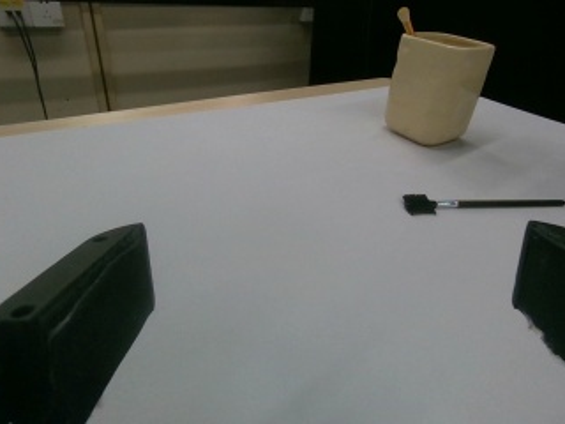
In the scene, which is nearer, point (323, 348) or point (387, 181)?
point (323, 348)

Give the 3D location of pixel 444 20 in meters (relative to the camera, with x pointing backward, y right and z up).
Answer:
(-1.201, 0.518, 0.613)

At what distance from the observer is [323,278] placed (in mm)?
247

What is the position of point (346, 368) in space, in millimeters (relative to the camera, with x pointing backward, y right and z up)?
(-192, 33, -79)

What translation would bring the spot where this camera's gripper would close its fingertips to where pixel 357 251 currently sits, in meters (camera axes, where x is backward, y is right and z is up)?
(-0.158, 0.040, -0.021)

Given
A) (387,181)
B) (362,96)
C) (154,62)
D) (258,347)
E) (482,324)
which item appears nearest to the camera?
(258,347)

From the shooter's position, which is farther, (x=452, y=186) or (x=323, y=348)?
(x=452, y=186)

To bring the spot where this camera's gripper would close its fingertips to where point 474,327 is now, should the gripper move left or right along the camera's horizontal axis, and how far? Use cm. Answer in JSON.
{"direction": "right", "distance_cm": 9.9}

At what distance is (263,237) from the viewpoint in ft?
0.911

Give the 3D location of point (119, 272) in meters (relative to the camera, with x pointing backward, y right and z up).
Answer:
(-0.073, -0.031, -0.011)

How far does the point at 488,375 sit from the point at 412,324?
0.045 meters

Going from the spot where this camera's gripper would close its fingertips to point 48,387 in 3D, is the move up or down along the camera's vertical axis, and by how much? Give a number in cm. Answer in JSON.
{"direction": "down", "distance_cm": 1.8}

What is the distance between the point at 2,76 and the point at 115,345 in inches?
57.96

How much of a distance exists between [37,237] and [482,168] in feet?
1.346

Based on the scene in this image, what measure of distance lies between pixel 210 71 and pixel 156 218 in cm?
147.9

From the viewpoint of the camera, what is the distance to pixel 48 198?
299 millimetres

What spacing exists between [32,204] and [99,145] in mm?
106

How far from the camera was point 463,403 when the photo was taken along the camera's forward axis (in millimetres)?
180

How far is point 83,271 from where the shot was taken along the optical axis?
0.065 meters

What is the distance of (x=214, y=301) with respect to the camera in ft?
0.734

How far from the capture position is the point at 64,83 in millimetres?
1318

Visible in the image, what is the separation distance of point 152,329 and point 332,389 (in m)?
0.098

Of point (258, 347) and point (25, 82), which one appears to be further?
point (25, 82)

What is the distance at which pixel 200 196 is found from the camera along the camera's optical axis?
0.317 metres

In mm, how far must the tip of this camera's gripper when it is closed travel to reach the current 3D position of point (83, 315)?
69

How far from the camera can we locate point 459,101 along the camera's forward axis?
1.350 ft

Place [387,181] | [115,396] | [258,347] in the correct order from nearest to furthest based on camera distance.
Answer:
[115,396]
[258,347]
[387,181]
